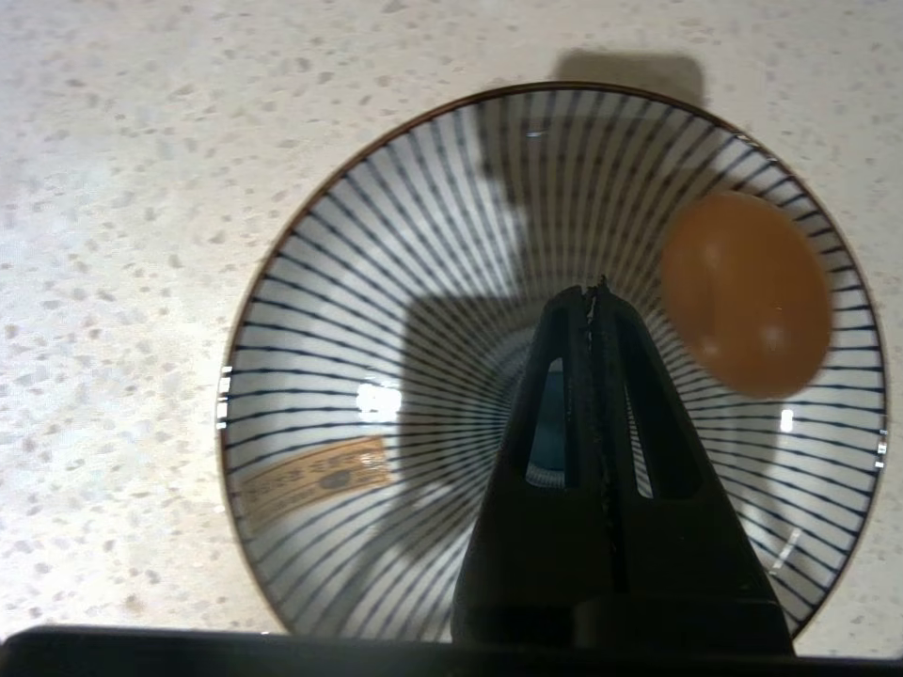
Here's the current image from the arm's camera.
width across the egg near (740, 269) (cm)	4.1
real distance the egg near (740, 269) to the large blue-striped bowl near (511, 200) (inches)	2.6
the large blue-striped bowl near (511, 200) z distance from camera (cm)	17.2
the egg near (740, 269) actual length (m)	0.058
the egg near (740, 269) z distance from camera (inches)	6.2
